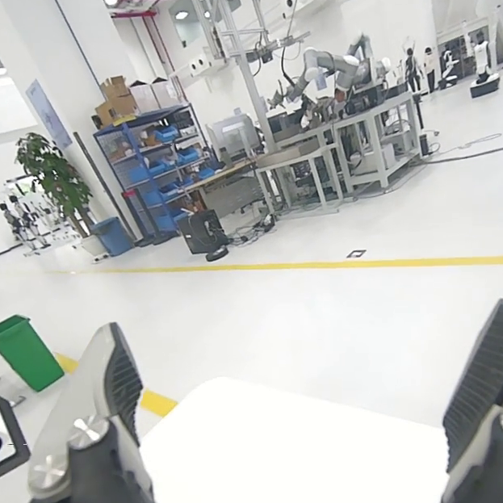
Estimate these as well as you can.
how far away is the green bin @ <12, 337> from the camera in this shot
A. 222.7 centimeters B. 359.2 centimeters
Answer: A
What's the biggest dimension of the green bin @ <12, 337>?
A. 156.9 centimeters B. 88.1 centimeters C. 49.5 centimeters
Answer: C
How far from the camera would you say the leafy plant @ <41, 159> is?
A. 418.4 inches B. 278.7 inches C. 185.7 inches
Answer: C
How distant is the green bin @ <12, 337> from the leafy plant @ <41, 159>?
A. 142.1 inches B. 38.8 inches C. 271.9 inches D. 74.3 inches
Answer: A
